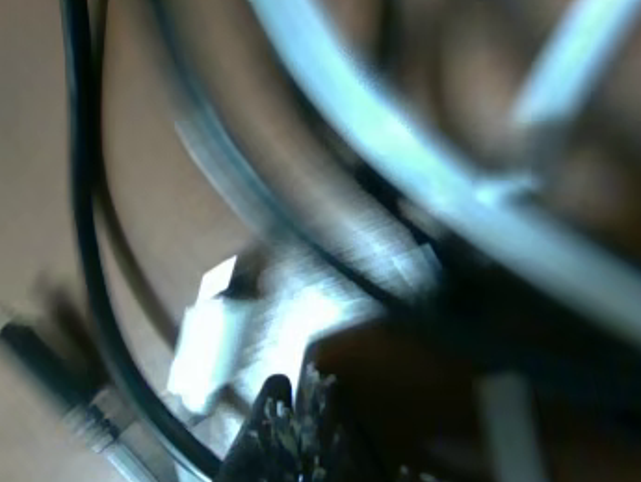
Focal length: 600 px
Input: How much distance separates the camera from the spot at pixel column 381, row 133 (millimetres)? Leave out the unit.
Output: 86
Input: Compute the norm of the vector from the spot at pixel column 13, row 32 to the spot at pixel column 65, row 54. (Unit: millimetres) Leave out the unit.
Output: 15
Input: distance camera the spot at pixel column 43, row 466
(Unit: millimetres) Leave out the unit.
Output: 140
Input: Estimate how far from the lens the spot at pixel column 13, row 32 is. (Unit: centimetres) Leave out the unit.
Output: 11.5
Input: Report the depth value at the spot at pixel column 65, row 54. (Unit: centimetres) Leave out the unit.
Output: 11.0
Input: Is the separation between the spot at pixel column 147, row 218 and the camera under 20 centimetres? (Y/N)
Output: Y.
